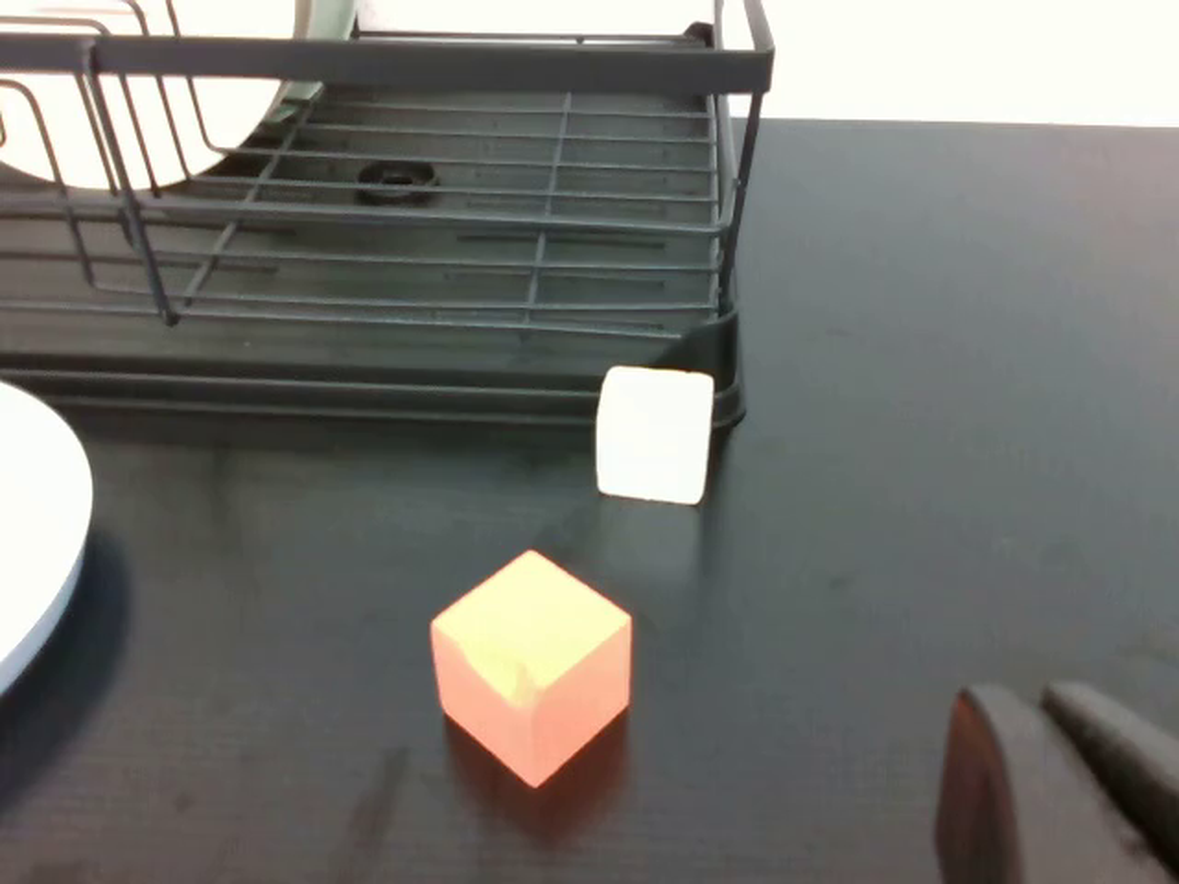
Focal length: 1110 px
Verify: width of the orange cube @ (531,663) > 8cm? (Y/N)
N
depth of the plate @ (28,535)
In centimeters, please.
34.4cm or so.
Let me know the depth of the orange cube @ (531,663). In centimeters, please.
It's about 28.5cm away.
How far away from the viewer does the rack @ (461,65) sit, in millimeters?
Estimated at 341mm.
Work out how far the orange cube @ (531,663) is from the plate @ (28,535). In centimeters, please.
16.9cm or so.
